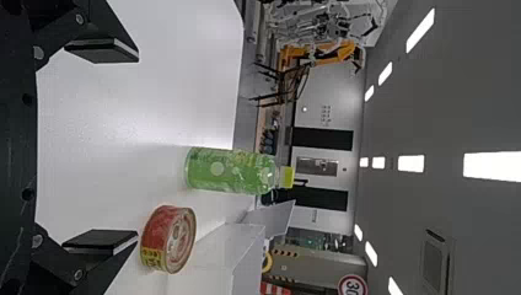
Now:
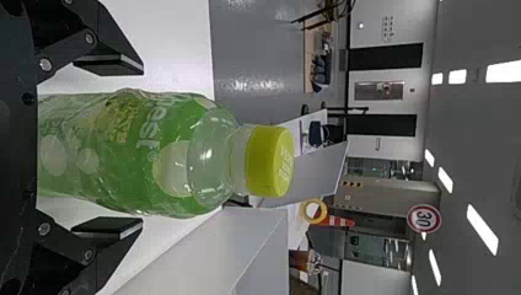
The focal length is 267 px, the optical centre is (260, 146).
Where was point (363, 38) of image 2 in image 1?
[305, 120]
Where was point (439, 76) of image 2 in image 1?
[365, 160]
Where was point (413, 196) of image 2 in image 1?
[344, 268]
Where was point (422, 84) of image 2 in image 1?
[352, 165]
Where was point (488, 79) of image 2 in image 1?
[399, 167]
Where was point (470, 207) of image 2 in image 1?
[391, 279]
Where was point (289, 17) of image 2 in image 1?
[247, 95]
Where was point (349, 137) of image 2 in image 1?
[289, 206]
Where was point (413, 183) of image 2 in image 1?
[344, 256]
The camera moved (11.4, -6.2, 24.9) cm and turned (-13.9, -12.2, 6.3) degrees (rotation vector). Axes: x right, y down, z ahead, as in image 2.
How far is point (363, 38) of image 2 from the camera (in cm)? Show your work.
Match in image 1: (305, 120)
Lens distortion: small
Without the rotation = (305, 120) rotated by (13.9, 12.2, -6.3) degrees = (364, 39)
Shift in x = 364 - 363 = 1 px, too small to triangulate
Depth by eye: about 968.1 cm
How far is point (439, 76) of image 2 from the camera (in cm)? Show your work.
Match in image 1: (365, 160)
Lens distortion: small
Without the rotation = (365, 160) rotated by (13.9, 12.2, -6.3) degrees = (439, 75)
Shift in y = 75 - 76 = -1 px, too small to triangulate
Depth by eye: about 795.0 cm
